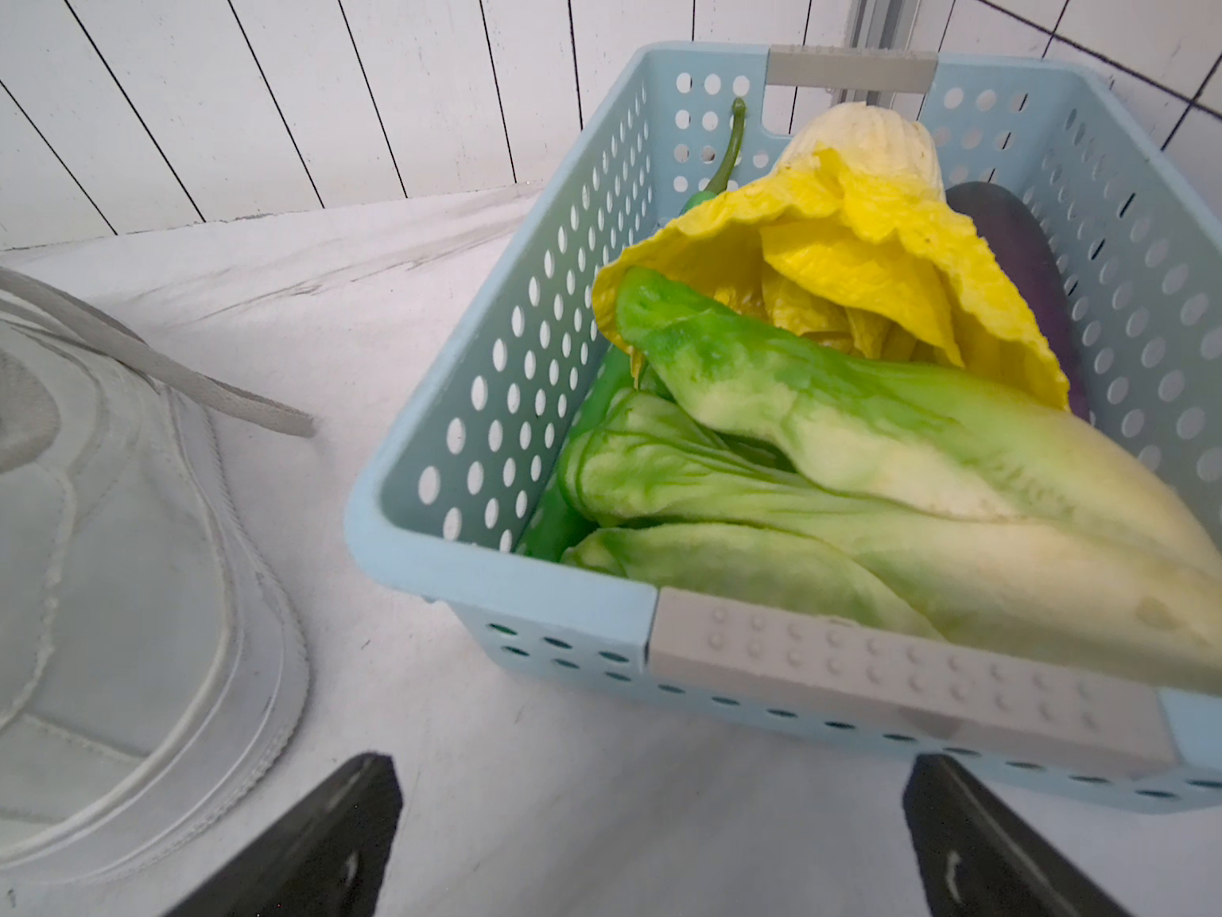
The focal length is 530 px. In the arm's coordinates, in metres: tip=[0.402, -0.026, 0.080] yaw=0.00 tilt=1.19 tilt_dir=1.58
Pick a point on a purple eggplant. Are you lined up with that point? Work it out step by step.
Purple eggplant: pixel (1009, 230)
Where the gripper would land if lowered straight down: (656, 846)
Offset right in the picture ≈ 0.152 m
Offset up in the picture ≈ 0.204 m
Picture right, in the arm's axes = (cos(yaw), sin(yaw)) = (cos(0.00), sin(0.00)) = (1.000, 0.000)
Picture up, in the arm's axes = (-sin(yaw), cos(yaw)) = (0.000, 1.000)
Move = offset right * picture right + offset up * picture up = 0.152 * (1.000, 0.000) + 0.204 * (0.000, 1.000) = (0.152, 0.204) m
Goal = tip + move = (0.402, -0.026) + (0.152, 0.204) = (0.554, 0.178) m
Length of the move = sqrt(0.152^2 + 0.204^2) = 0.254 m
Lined up (within 0.02 m)? 0.254 >= 0.02, so no
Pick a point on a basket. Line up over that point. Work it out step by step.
Basket: pixel (1221, 392)
Where the gripper would land if lowered straight down: (656, 846)
Offset right in the picture ≈ 0.151 m
Offset up in the picture ≈ 0.087 m
Picture right, in the arm's axes = (cos(yaw), sin(yaw)) = (cos(0.00), sin(0.00)) = (1.000, 0.000)
Picture up, in the arm's axes = (-sin(yaw), cos(yaw)) = (0.000, 1.000)
Move = offset right * picture right + offset up * picture up = 0.151 * (1.000, 0.000) + 0.087 * (0.000, 1.000) = (0.151, 0.087) m
Goal = tip + move = (0.402, -0.026) + (0.151, 0.087) = (0.553, 0.061) m
Length of the move = sqrt(0.151^2 + 0.087^2) = 0.174 m
Lined up already (within 0.02 m)? 0.174 >= 0.02, so no
